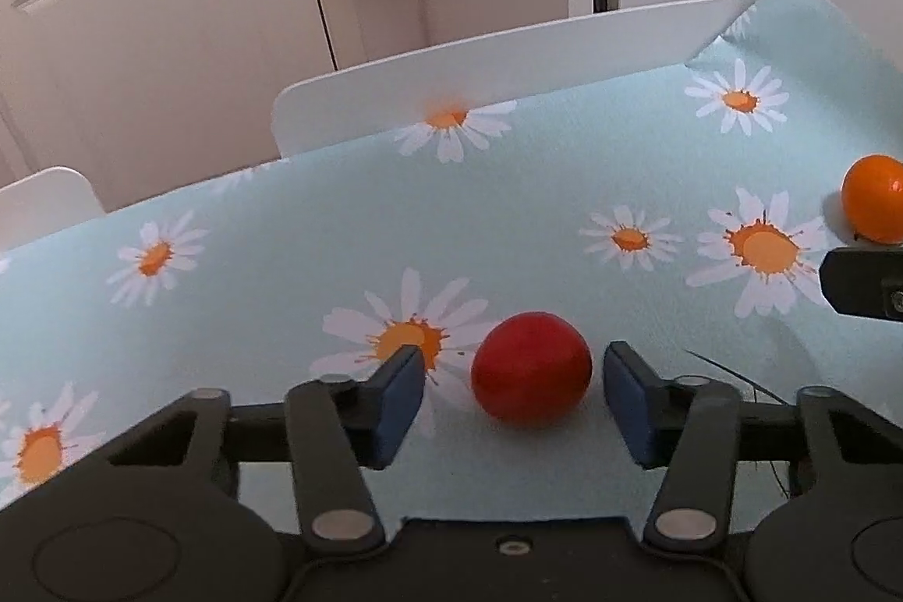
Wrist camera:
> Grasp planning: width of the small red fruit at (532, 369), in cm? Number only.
3.3
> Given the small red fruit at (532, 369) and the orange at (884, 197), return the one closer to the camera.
small red fruit
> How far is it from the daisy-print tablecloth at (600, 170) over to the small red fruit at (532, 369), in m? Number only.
0.117
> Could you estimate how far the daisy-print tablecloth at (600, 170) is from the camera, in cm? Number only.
24.3
